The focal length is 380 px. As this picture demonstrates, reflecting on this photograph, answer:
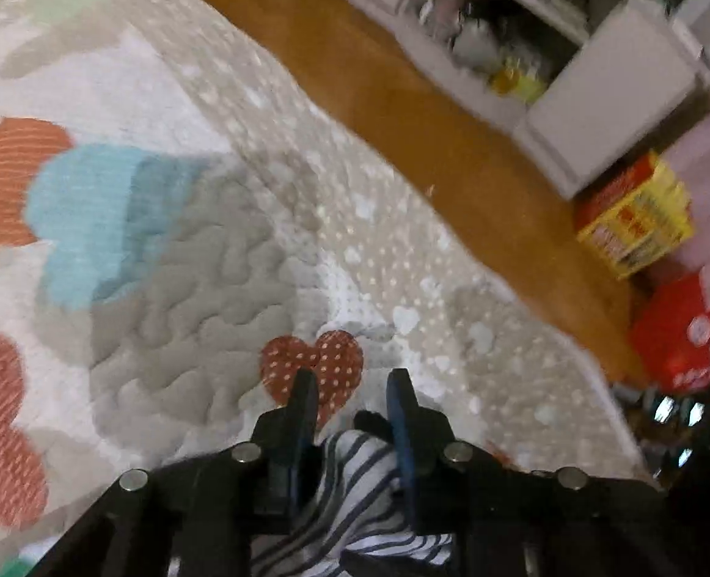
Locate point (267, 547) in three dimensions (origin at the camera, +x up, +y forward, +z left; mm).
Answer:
(-94, 110, 31)

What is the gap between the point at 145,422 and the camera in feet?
0.42

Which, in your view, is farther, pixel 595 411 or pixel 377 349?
pixel 595 411

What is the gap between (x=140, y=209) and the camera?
0.502 feet

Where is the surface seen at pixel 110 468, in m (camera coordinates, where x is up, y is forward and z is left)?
(-0.073, 0.115, 0.098)

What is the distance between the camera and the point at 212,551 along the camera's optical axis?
0.05 meters

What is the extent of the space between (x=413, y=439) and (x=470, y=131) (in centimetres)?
114.6

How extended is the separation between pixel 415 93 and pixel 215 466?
1.18 m

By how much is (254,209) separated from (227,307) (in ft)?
0.16

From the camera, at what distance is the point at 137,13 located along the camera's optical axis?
20.4cm

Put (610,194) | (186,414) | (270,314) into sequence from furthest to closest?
(610,194)
(270,314)
(186,414)

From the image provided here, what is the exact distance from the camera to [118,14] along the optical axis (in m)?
0.20

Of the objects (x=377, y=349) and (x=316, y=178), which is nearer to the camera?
(x=377, y=349)

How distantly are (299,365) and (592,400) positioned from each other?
0.595ft

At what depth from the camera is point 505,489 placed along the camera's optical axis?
0.228 ft

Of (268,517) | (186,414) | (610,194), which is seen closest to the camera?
(268,517)

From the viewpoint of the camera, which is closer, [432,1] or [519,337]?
[519,337]

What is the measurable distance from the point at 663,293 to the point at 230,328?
140.5cm

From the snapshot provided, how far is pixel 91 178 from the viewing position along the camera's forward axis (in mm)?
148

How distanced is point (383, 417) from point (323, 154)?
0.15 meters

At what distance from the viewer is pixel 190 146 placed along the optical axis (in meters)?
0.17

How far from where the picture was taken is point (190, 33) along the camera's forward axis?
0.696 ft

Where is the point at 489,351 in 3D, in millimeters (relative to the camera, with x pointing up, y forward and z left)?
(-34, 192, -72)
